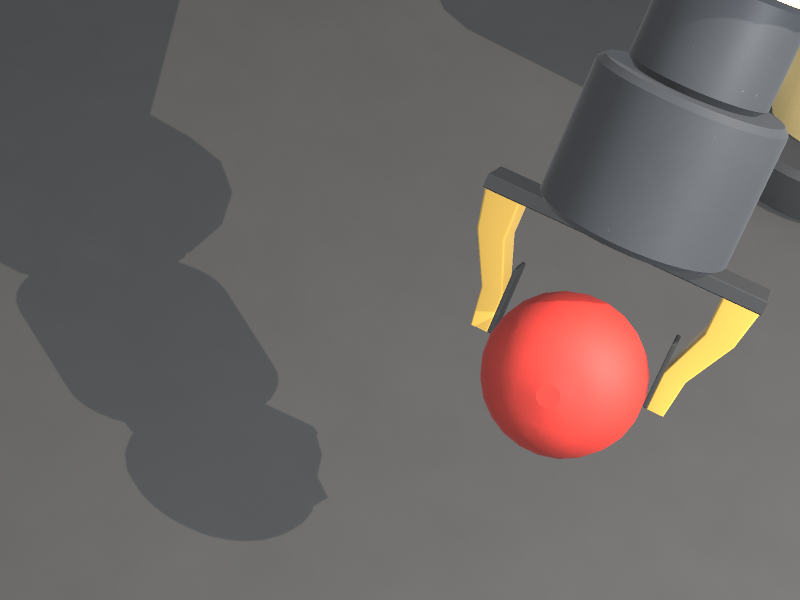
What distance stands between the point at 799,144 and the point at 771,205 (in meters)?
0.04

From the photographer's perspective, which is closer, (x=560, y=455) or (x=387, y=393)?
(x=560, y=455)

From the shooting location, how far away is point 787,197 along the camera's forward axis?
2.988 feet

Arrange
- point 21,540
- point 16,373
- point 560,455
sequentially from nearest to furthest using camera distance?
point 560,455 < point 21,540 < point 16,373

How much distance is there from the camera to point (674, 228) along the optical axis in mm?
553

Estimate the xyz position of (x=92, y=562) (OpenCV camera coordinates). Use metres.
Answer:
(-0.142, 0.122, 0.714)

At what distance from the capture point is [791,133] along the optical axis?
36.17 inches

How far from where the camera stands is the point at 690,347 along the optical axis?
1.932 feet

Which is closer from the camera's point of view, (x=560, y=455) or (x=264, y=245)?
(x=560, y=455)

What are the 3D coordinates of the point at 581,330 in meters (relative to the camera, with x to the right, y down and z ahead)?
(0.069, 0.012, 0.582)

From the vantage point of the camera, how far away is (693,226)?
0.55 metres

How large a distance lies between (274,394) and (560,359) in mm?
248

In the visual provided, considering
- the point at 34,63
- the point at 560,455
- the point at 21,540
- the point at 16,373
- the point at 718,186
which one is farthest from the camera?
the point at 34,63

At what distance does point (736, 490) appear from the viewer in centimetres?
78.4

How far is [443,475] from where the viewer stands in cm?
76.9

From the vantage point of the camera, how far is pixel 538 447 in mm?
596

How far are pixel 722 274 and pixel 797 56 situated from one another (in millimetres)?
354

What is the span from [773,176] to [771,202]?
1.9cm

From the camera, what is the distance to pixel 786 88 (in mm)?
913

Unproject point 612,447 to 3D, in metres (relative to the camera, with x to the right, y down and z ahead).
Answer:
(0.109, 0.076, 0.793)

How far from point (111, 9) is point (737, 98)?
1.772 feet

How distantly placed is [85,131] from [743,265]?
392mm
